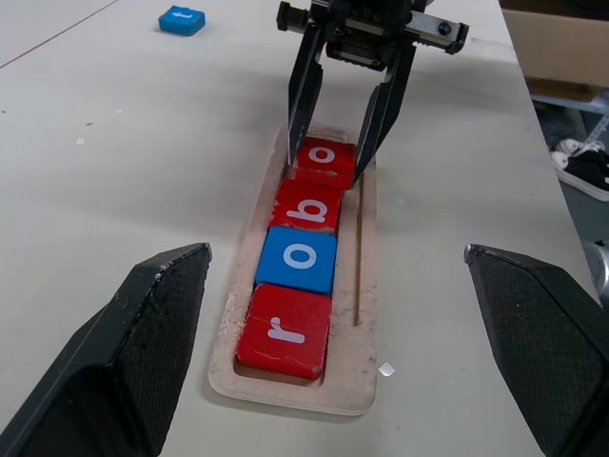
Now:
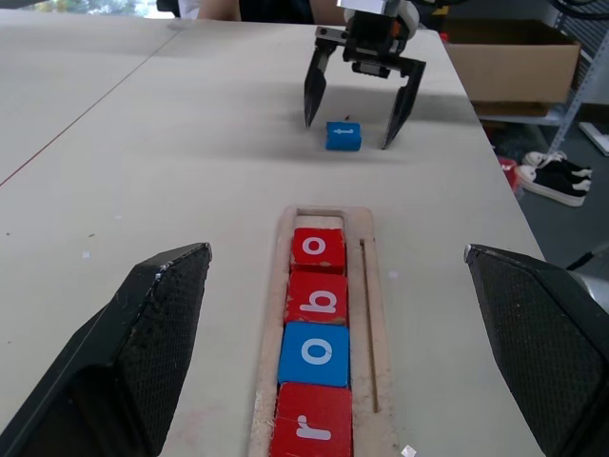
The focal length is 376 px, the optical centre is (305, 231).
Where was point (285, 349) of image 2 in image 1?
[267, 251]
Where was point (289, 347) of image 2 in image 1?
[271, 249]
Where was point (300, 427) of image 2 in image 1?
[272, 328]
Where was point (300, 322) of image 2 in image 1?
[285, 227]
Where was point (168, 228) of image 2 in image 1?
[165, 129]
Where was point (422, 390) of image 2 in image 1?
[410, 313]
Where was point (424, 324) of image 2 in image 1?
[423, 250]
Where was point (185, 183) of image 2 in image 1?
[190, 89]
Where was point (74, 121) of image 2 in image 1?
[85, 21]
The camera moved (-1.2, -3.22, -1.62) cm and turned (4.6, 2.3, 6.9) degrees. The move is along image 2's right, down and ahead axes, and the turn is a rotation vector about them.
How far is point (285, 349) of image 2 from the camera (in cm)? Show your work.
Match in image 1: (267, 251)
Lens distortion: small
With the camera's turn undone = (267, 251) rotated by (-4.6, -2.3, -6.9) degrees = (256, 287)
Parallax in y = 287 − 349 = -62 px
Pixels from centre = 287 − 231 = 56 px
Depth = (focal length × move down − pixels from centre × move ahead) ÷ parallax = (376 × (-3.22) − 56 × (-1.62)) ÷ (-62) = (-1210.72 − (-90.72)) ÷ (-62) = -1120 ÷ (-62) = 18.1 cm
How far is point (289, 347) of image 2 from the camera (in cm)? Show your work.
Match in image 1: (271, 249)
Lens distortion: small
With the camera's turn undone = (271, 249) rotated by (-4.6, -2.3, -6.9) degrees = (260, 284)
Parallax in y = 284 − 347 = -63 px
Pixels from centre = 284 − 231 = 53 px
Depth = (focal length × move down − pixels from centre × move ahead) ÷ parallax = (376 × (-3.22) − 53 × (-1.62)) ÷ (-63) = (-1210.72 − (-85.86)) ÷ (-63) = -1124.86 ÷ (-63) = 17.9 cm
